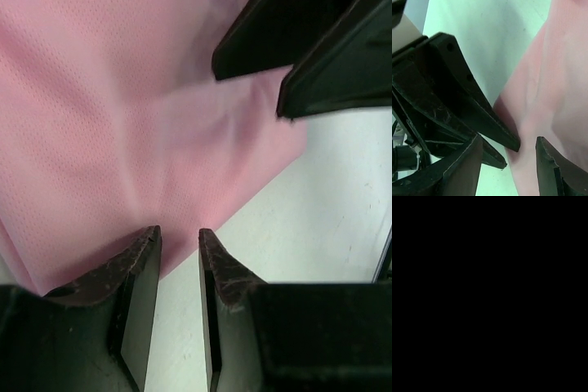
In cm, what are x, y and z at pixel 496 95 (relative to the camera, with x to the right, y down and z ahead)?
(0.8, -0.2, 27.6)

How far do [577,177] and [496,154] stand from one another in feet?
0.432

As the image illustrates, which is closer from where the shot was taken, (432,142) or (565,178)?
(565,178)

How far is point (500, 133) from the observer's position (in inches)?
8.87

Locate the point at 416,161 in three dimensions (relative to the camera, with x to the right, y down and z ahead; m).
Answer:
(-0.175, 0.152, 0.564)

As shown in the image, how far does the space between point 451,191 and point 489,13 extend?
10.58 inches

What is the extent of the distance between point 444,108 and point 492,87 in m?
0.096

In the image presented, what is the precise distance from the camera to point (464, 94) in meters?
0.225

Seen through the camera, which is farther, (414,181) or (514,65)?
(514,65)

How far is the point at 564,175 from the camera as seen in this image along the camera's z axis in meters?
0.081

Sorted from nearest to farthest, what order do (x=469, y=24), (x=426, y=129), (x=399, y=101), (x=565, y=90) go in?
(x=565, y=90), (x=399, y=101), (x=426, y=129), (x=469, y=24)

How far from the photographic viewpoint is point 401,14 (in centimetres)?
19.0

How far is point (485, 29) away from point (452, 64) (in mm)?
119

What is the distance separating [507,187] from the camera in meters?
0.243

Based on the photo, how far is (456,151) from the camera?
11.5 cm

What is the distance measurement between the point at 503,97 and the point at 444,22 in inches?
11.83

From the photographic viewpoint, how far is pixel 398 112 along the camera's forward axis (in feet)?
0.717

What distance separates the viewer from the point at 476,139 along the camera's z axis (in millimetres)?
139

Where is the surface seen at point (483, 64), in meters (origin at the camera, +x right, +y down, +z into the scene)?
(-0.007, -0.044, 0.313)

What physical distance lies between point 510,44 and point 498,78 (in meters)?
0.043

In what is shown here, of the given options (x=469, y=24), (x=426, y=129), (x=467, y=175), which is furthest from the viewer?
(x=469, y=24)

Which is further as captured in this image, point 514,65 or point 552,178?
point 514,65

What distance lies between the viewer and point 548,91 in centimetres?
18.7
